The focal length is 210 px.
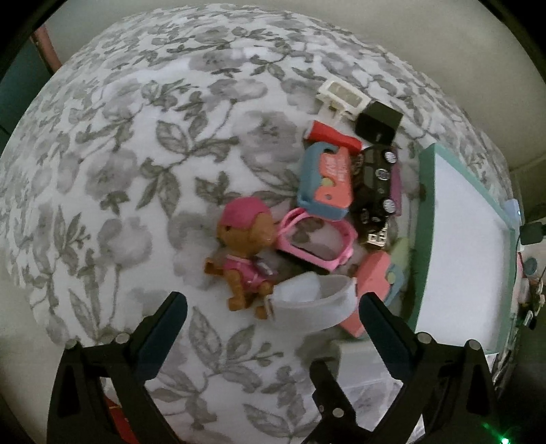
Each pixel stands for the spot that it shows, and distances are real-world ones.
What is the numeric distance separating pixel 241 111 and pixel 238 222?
0.129 metres

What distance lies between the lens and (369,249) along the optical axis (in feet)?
0.571

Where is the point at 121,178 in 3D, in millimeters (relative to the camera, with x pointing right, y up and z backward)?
(-145, 55, -160)

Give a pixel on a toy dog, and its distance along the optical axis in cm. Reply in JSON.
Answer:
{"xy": [244, 252], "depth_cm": 13.8}

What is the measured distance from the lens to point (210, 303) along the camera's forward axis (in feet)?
0.498

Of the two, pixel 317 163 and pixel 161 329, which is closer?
pixel 161 329

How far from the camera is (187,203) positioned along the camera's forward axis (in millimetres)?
163

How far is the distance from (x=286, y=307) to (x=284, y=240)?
0.049 metres

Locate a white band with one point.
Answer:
[312,302]

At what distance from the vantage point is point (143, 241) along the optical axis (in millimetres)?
153

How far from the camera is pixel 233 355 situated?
14.6cm

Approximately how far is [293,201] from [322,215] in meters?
0.033

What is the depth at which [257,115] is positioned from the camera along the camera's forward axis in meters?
0.186

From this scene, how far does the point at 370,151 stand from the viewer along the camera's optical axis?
0.144 meters

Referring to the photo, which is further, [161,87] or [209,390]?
[161,87]

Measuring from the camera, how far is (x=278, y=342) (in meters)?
0.152

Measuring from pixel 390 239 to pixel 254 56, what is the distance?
0.914 ft

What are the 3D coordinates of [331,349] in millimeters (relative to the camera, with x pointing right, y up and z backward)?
(50, -97, -155)

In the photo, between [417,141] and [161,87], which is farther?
[417,141]
